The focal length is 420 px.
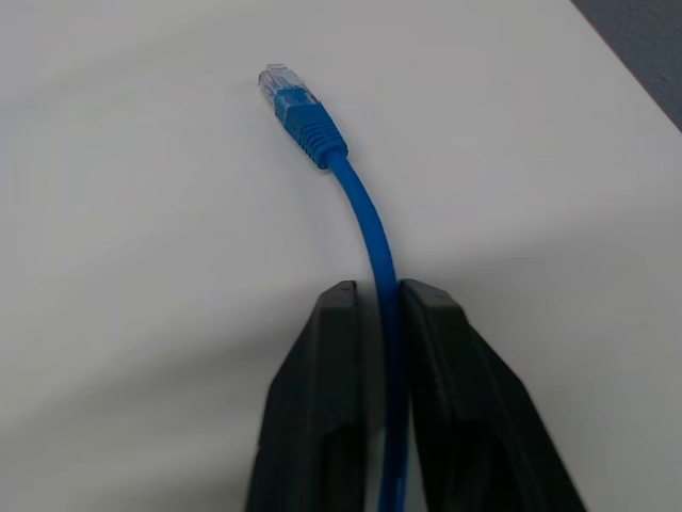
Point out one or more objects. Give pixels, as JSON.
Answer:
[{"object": "blue cable", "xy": [362, 213]}]

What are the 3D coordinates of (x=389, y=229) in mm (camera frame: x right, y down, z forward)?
(13, -7, 105)

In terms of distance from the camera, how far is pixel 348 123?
11.7 cm

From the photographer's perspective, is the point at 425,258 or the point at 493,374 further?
the point at 425,258

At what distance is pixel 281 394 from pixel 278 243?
0.05 meters

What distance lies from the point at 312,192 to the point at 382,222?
20mm

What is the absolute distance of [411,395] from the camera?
79 mm

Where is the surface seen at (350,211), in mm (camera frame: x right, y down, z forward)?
(3, -12, 108)

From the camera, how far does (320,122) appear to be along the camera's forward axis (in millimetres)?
106

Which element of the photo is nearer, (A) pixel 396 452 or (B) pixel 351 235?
(A) pixel 396 452

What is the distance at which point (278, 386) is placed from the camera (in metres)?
0.07

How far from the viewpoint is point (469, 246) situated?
10.2 cm

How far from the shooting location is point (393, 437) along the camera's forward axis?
0.08 meters

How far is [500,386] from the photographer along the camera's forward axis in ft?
0.21

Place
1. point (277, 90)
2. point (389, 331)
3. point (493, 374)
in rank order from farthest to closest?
point (277, 90)
point (389, 331)
point (493, 374)

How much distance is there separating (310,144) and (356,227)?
0.02 meters

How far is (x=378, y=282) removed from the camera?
0.292 feet

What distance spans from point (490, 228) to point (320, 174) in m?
0.05
